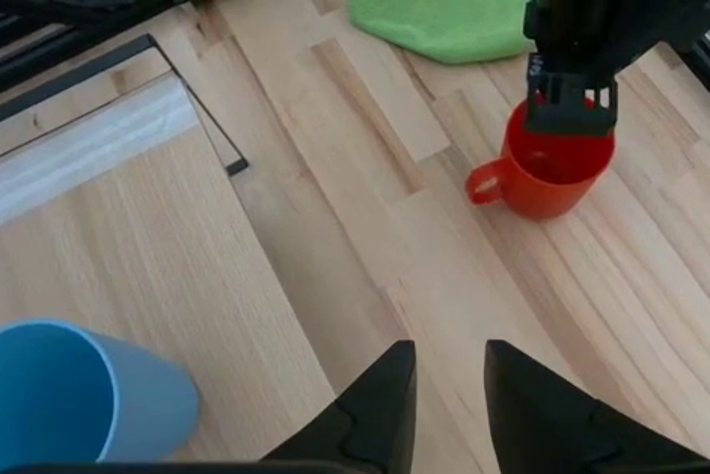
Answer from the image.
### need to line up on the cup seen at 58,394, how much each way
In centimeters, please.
left by 19.8 cm, down by 9.2 cm

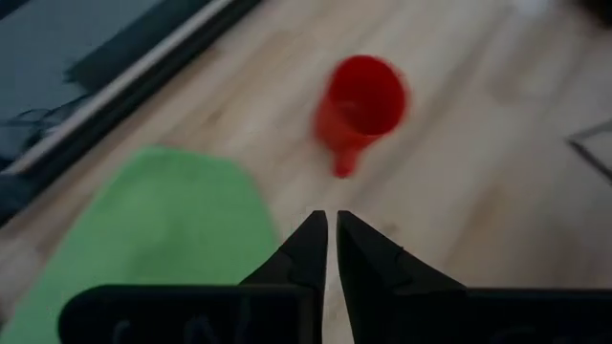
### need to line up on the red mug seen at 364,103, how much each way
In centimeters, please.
right by 5.6 cm, up by 0.9 cm

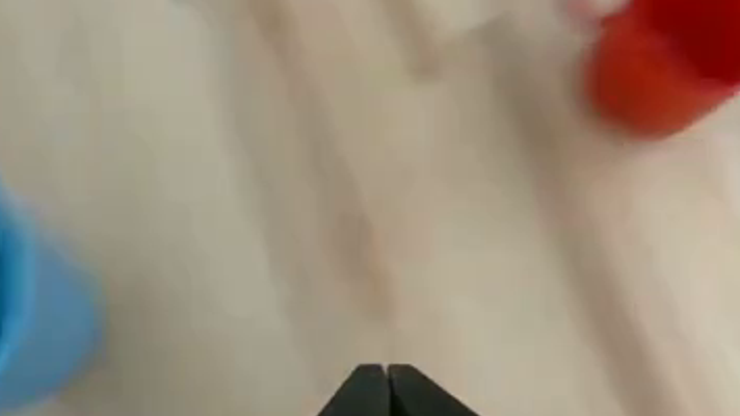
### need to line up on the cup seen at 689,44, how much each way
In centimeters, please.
right by 21.1 cm, up by 4.3 cm

